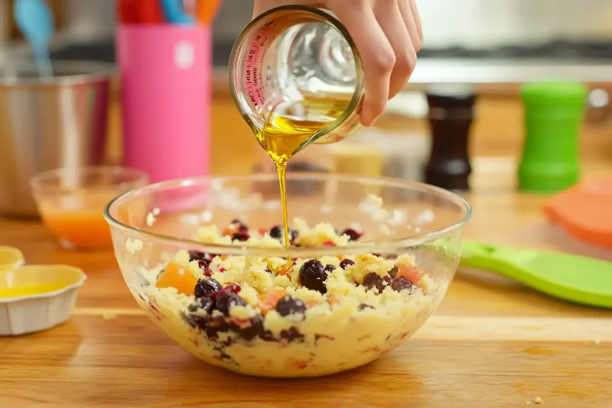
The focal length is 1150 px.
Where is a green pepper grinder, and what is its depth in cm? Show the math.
Position in the image: (551, 135)
Opposite edges: (544, 192), (557, 82)
Apparent size = √((557 − 544)² + (192 − 82)²) = 111 px
Actual size ≈ 11.1 cm
Distance from the camera = focal length × actual size / apparent size = 1150 × 11.1 / 111 = 115.0 cm
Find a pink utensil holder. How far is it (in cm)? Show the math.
Position in the image: (166, 99)
Opposite edges: (162, 24), (170, 178)
Apparent size = √((170 − 162)² + (178 − 24)²) = 154 px
Actual size ≈ 14.6 cm
Distance from the camera = focal length × actual size / apparent size = 1150 × 14.6 / 154 = 109.0 cm
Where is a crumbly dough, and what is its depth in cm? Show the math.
Position in the image: (299, 334)
Opposite edges: (142, 307), (433, 309)
Apparent size = √((433 − 142)² + (309 − 307)²) = 291 px
Actual size ≈ 17.5 cm
Distance from the camera = focal length × actual size / apparent size = 1150 × 17.5 / 291 = 69.2 cm
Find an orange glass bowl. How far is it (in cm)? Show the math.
Position in the image: (82, 201)
Opposite edges: (43, 221), (143, 172)
Apparent size = √((143 − 43)² + (221 − 172)²) = 111 px
Actual size ≈ 9.5 cm
Distance from the camera = focal length × actual size / apparent size = 1150 × 9.5 / 111 = 98.4 cm
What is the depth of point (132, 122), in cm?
109.4
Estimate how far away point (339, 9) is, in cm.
69.7
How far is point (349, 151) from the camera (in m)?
1.12
